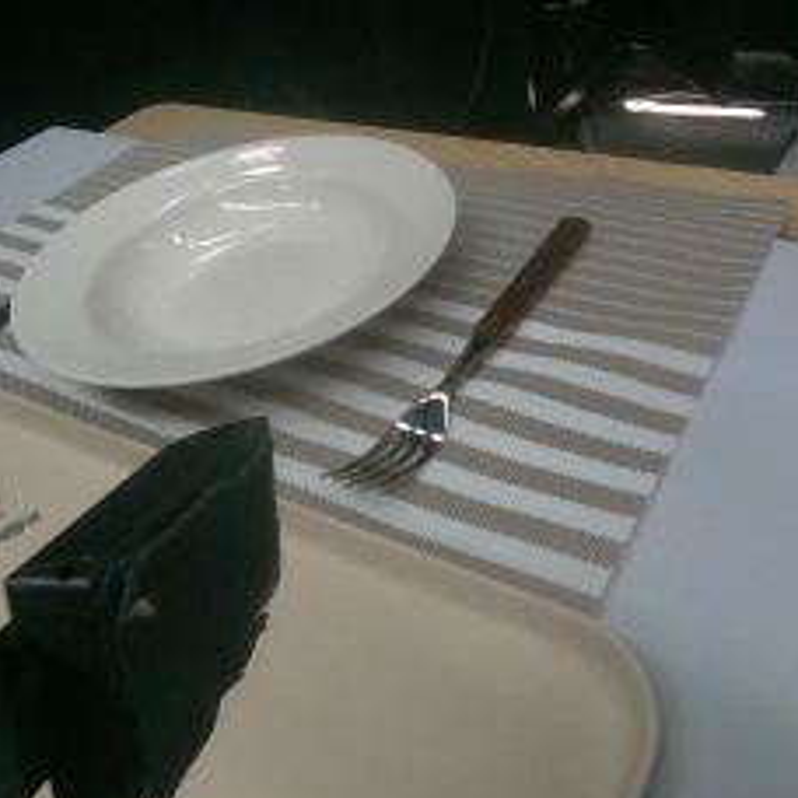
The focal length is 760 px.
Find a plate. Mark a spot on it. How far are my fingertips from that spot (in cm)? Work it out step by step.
Where the fingertips would meet: at (570, 464), depth ≈ 11.2 cm
Plate: at (260, 243), depth ≈ 41.6 cm
Ahead = object depth − fingertip depth = 41.6 − 11.2 = 30.4 cm
Right of the fingertips ≈ -14.5 cm
Down from the fingertips ≈ -10.3 cm
Total distance = √(ahead² + right² + down²) = √(30.4² + (-14.5)² + (-10.3)²) = 35.2 cm
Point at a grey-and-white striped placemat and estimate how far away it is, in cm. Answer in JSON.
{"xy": [523, 502], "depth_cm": 27.6}
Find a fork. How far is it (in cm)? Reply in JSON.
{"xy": [414, 435], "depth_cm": 30.6}
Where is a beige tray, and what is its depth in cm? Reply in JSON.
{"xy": [442, 708], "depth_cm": 22.4}
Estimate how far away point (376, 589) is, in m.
0.255
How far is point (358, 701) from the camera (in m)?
0.228
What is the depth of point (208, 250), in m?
0.415
